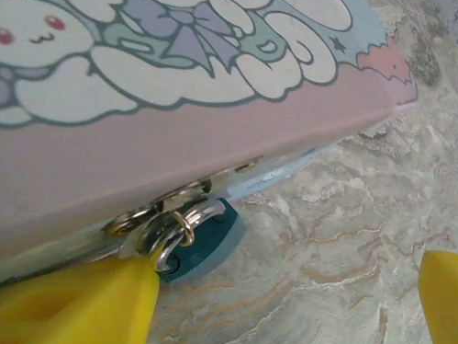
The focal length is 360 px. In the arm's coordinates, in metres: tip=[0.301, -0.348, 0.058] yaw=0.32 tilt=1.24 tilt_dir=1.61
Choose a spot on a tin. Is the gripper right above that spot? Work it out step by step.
Tin: at (214, 135)
Going straight down, the gripper lands at: (210, 304)
Offset right in the image ≈ -0.040 m
Offset up in the image ≈ 0.005 m
Image right, in the arm's axes = (cos(yaw), sin(yaw)) = (cos(0.32), sin(0.32)) = (0.949, 0.315)
Image up, in the arm's axes = (-sin(yaw), cos(yaw)) = (-0.315, 0.949)
Move = offset right × image right + offset up × image up = -0.040 × (0.949, 0.315) + 0.005 × (-0.315, 0.949) = (-0.040, -0.008) m
New position = tip + move = (0.301, -0.348) + (-0.040, -0.008) = (0.261, -0.356) m
Distance to move = √((-0.040)² + (-0.008)²) = 0.041 m
Lined up (within 0.02 m)? 0.041 ≥ 0.02, so no
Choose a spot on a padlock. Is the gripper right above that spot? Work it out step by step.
Padlock: at (203, 238)
Going straight down, the gripper lands at: (210, 304)
Offset right in the image ≈ -0.020 m
Offset up in the image ≈ 0.006 m
Image right, in the arm's axes = (cos(yaw), sin(yaw)) = (cos(0.32), sin(0.32)) = (0.949, 0.315)
Image up, in the arm's axes = (-sin(yaw), cos(yaw)) = (-0.315, 0.949)
Move = offset right × image right + offset up × image up = -0.020 × (0.949, 0.315) + 0.006 × (-0.315, 0.949) = (-0.021, -0.001) m
New position = tip + move = (0.301, -0.348) + (-0.021, -0.001) = (0.280, -0.349) m
Distance to move = √((-0.021)² + (-0.001)²) = 0.021 m
Lined up (within 0.02 m)? 0.021 ≥ 0.02, so no
